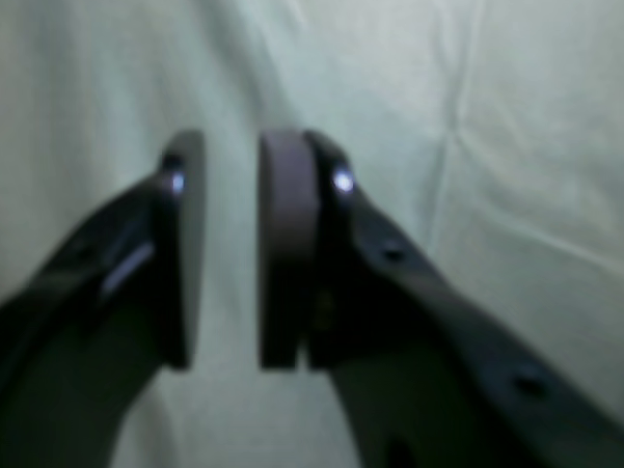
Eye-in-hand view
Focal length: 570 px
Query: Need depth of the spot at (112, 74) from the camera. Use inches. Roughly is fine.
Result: Around 10 in.
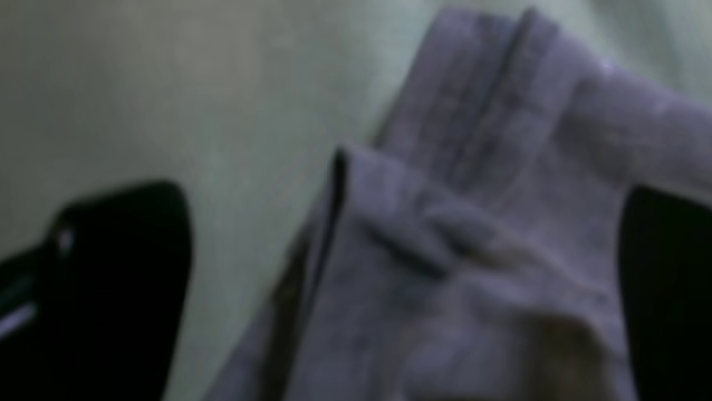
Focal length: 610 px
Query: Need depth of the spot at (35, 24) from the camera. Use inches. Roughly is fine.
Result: Around 7 in.
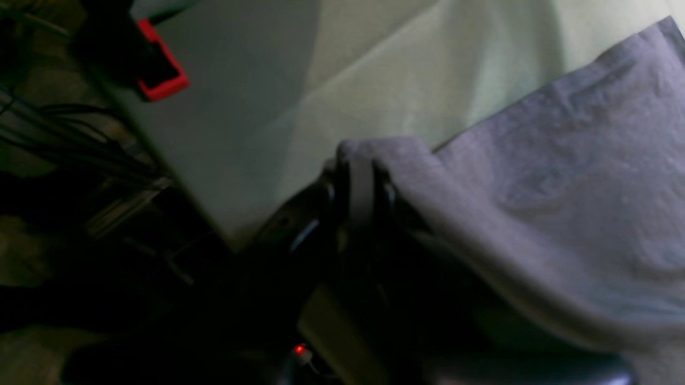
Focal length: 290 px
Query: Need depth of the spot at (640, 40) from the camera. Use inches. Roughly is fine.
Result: Around 10 in.
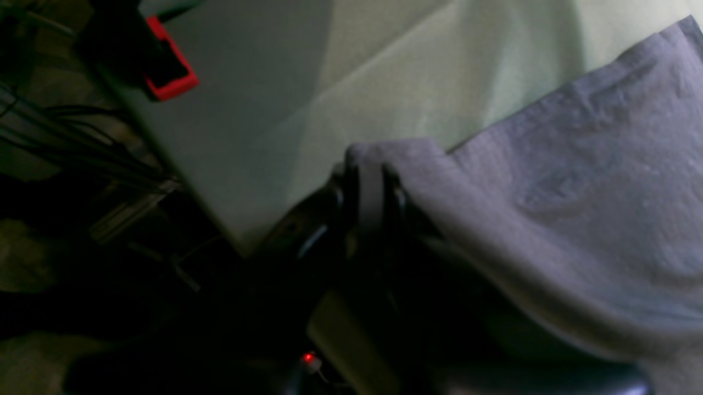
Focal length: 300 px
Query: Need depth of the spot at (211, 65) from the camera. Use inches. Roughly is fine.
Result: Around 8 in.
